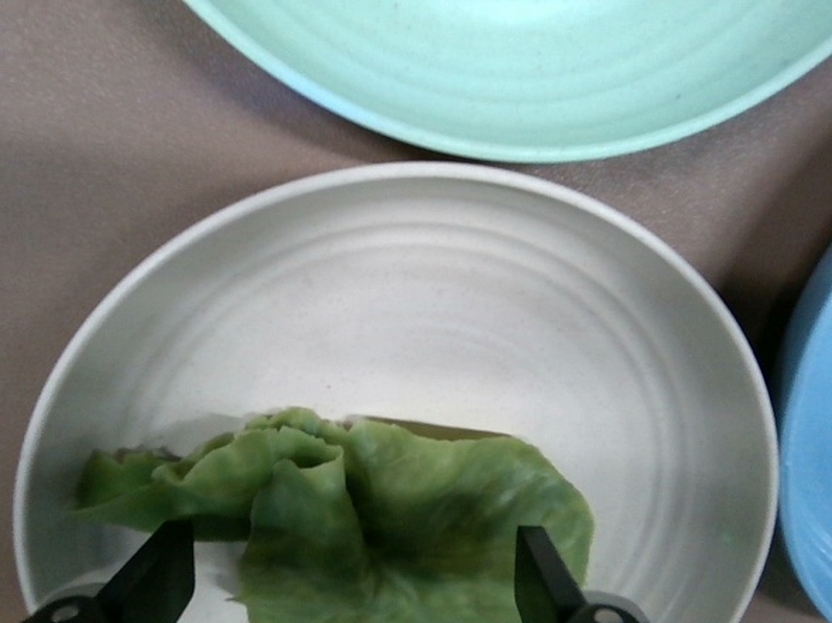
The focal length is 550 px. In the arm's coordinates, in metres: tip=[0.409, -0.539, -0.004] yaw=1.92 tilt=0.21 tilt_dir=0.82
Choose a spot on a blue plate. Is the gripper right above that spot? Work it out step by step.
Blue plate: at (807, 375)
Going straight down, the gripper lands at: (355, 552)
Error right in the picture: about 0.118 m
Error up in the picture: about 0.057 m
Picture right, in the arm's axes = (cos(yaw), sin(yaw)) = (cos(1.92), sin(1.92)) = (-0.342, 0.940)
Picture up, in the arm's axes = (-sin(yaw), cos(yaw)) = (-0.940, -0.342)
Move = error right * picture right + error up * picture up = 0.118 * (-0.342, 0.940) + 0.057 * (-0.940, -0.342) = (-0.094, 0.091) m
Target = tip + move = (0.409, -0.539) + (-0.094, 0.091) = (0.315, -0.448) m
Length of the move = sqrt((-0.094)^2 + 0.091^2) = 0.131 m
Lined up (within 0.02 m)? 0.131 >= 0.02, so no
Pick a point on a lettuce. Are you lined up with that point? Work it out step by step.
Lettuce: at (377, 526)
Going straight down, the gripper lands at: (355, 552)
Error right in the picture: about 0.006 m
Error up in the picture: about 0.017 m
Picture right, in the arm's axes = (cos(yaw), sin(yaw)) = (cos(1.92), sin(1.92)) = (-0.342, 0.940)
Picture up, in the arm's axes = (-sin(yaw), cos(yaw)) = (-0.940, -0.342)
Move = error right * picture right + error up * picture up = 0.006 * (-0.342, 0.940) + 0.017 * (-0.940, -0.342) = (-0.018, 0.000) m
Target = tip + move = (0.409, -0.539) + (-0.018, 0.000) = (0.391, -0.539) m
Length of the move = sqrt((-0.018)^2 + 0.000^2) = 0.018 m
Lined up (within 0.02 m)? 0.018 < 0.02, so yes
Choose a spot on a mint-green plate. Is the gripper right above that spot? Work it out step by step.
Mint-green plate: at (519, 81)
Going straight down, the gripper lands at: (355, 552)
Error right in the picture: about 0.042 m
Error up in the picture: about 0.130 m
Picture right, in the arm's axes = (cos(yaw), sin(yaw)) = (cos(1.92), sin(1.92)) = (-0.342, 0.940)
Picture up, in the arm's axes = (-sin(yaw), cos(yaw)) = (-0.940, -0.342)
Move = error right * picture right + error up * picture up = 0.042 * (-0.342, 0.940) + 0.130 * (-0.940, -0.342) = (-0.137, -0.005) m
Target = tip + move = (0.409, -0.539) + (-0.137, -0.005) = (0.272, -0.544) m
Length of the move = sqrt((-0.137)^2 + (-0.005)^2) = 0.137 m
Lined up (within 0.02 m)? 0.137 >= 0.02, so no
